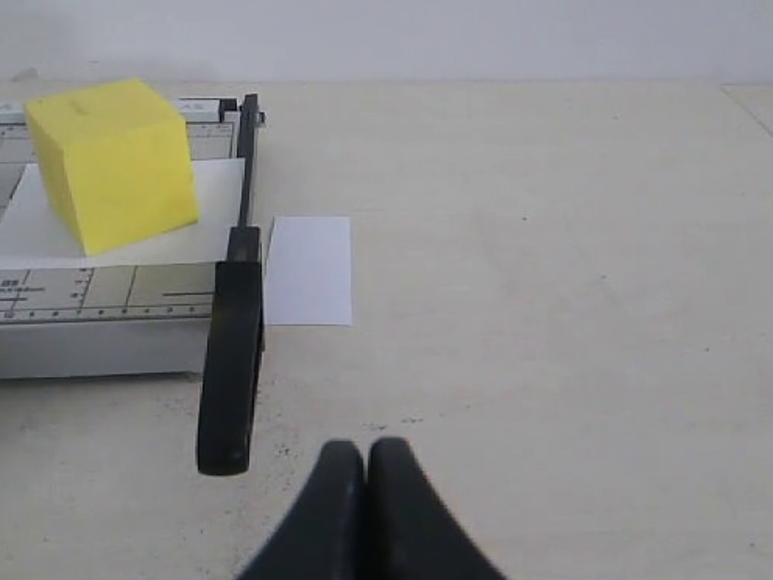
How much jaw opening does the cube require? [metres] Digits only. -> 0.075
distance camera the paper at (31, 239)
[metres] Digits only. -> 0.398
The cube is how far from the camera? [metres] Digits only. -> 0.360
